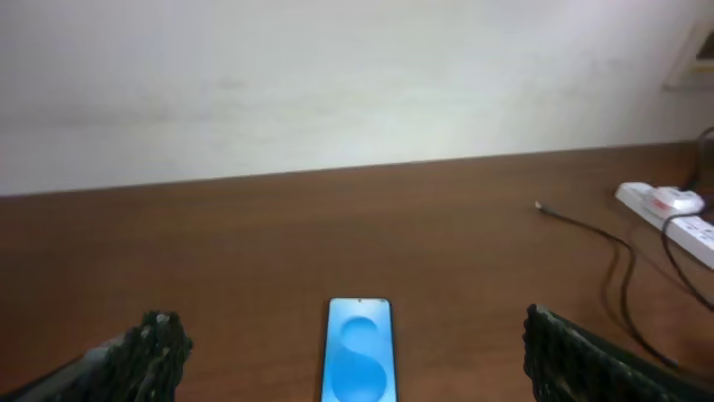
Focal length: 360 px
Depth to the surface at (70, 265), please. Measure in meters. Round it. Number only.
0.48
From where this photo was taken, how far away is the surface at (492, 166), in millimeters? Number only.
731
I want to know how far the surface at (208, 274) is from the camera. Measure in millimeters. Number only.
477
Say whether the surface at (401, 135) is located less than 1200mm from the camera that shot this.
Yes
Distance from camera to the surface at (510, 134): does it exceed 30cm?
Yes
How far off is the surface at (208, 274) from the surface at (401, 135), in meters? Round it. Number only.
0.42
